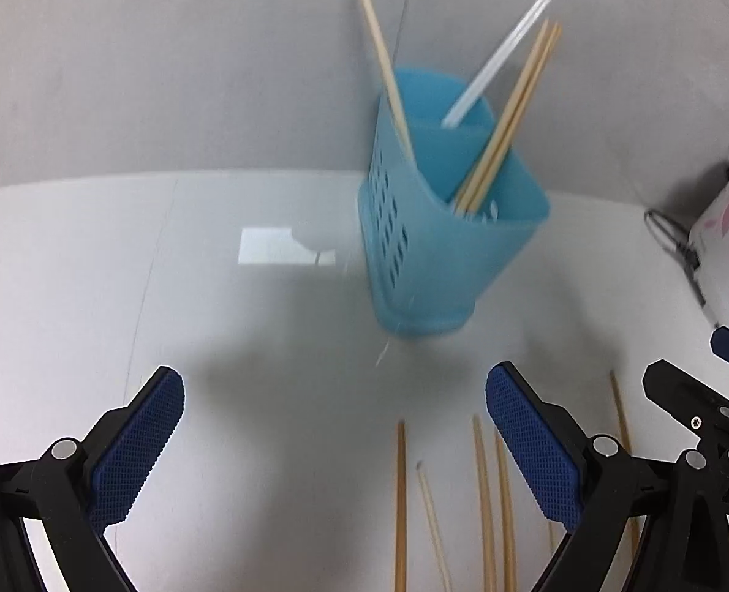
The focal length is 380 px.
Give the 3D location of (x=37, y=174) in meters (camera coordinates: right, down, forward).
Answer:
(-0.356, -0.129, 0.281)

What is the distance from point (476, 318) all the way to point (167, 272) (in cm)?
25.7

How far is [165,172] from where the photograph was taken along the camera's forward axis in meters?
0.324

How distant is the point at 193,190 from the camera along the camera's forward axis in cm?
32.4

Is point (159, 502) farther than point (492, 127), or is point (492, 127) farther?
point (492, 127)

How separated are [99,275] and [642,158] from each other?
1.997 feet

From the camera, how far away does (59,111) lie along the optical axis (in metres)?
0.229

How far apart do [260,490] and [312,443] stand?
46 mm

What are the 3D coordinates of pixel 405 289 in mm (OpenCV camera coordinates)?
(26, -4, 240)

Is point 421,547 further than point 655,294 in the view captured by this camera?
No

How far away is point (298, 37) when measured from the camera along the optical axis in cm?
23.1

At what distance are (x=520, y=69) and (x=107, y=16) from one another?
34.2 cm

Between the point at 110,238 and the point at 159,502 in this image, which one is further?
the point at 110,238

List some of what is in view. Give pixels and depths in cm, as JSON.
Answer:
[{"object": "blue holder", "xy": [434, 239], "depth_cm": 19.0}, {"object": "white counter", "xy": [29, 344], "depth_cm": 21.5}]

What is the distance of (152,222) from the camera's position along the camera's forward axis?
0.978ft

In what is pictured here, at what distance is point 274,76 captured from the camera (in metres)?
0.258

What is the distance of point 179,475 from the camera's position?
201 millimetres

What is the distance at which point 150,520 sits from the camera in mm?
179
